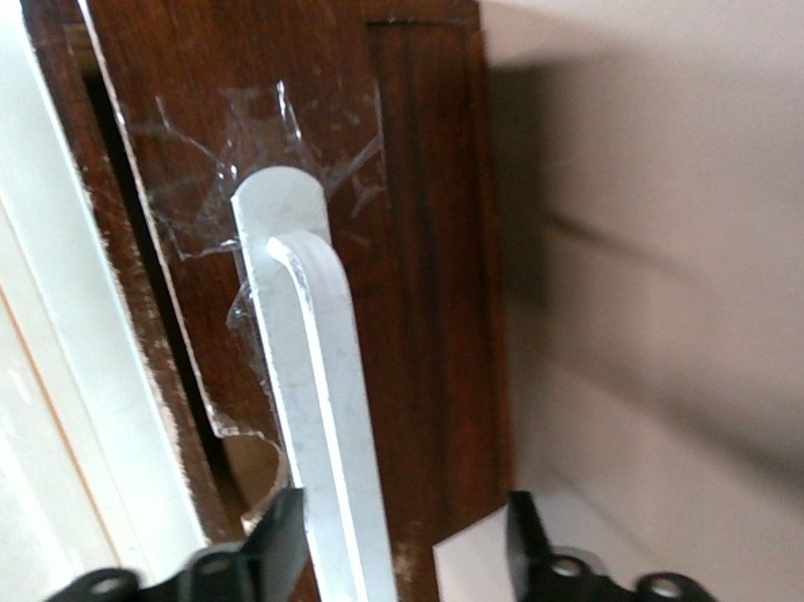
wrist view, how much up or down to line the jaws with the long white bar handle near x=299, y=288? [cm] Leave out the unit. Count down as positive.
-5.9

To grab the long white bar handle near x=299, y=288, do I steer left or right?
left

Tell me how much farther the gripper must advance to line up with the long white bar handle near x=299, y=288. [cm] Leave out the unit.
2.0

